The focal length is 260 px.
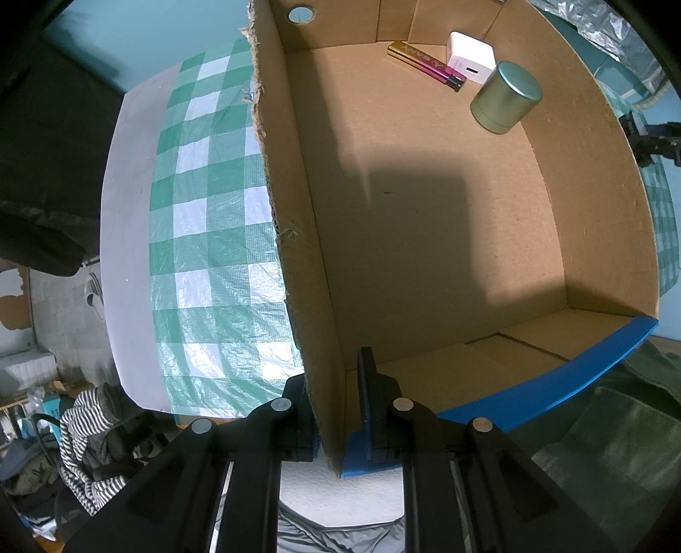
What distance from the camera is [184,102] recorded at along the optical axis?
0.182m

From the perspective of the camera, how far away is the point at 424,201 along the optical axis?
0.582 ft

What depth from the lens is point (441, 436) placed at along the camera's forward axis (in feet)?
0.204

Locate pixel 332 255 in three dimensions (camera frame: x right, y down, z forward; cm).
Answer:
(-0.4, -2.2, 18.0)

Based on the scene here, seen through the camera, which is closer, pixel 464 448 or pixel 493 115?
pixel 464 448

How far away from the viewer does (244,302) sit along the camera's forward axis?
0.609 feet

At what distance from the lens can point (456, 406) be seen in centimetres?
10.0

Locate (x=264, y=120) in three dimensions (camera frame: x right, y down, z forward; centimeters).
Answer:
(-2.5, -5.6, 7.2)

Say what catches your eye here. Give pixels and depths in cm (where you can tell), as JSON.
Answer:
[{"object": "gold-and-pink lighter", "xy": [424, 65]}, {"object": "white charger cube", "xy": [470, 58]}, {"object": "cardboard box", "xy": [298, 221]}, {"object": "green-gold round tin", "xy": [507, 96], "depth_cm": 12.3}]

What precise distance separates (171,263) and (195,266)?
0.026 m

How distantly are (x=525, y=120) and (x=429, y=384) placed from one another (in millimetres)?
250

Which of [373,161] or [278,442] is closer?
[278,442]

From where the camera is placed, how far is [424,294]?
17.9 cm

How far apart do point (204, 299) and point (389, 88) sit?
235mm

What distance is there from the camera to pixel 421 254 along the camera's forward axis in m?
0.178

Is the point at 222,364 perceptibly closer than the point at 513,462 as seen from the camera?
No

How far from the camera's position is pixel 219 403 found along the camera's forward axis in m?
0.187

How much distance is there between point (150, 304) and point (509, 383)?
0.268 meters
